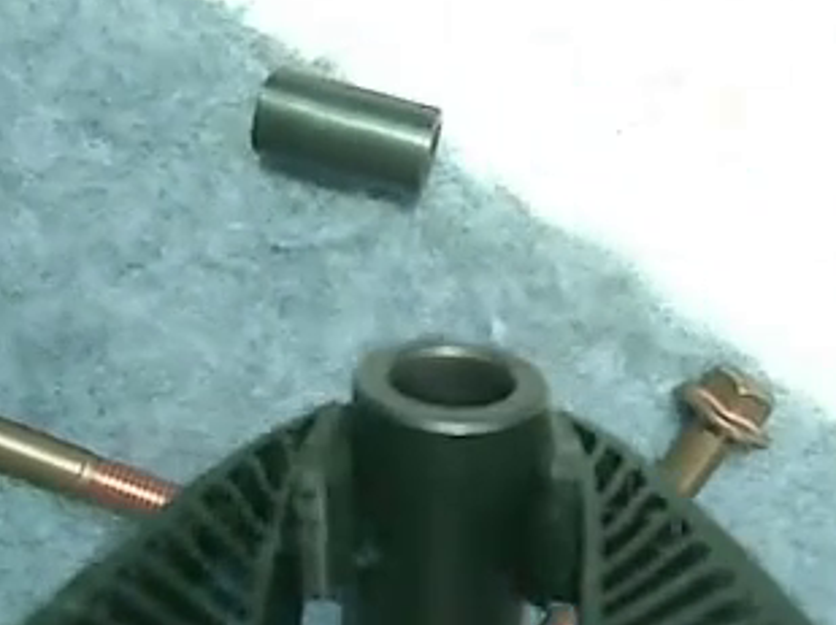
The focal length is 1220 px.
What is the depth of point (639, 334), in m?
0.25
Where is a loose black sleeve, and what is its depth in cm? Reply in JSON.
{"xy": [347, 136], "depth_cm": 23.5}
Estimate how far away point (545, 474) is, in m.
0.12
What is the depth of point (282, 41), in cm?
24.7
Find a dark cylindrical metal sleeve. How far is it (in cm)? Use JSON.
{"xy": [439, 556], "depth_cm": 11.2}
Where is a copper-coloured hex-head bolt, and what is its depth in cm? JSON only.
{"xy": [718, 415], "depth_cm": 24.0}
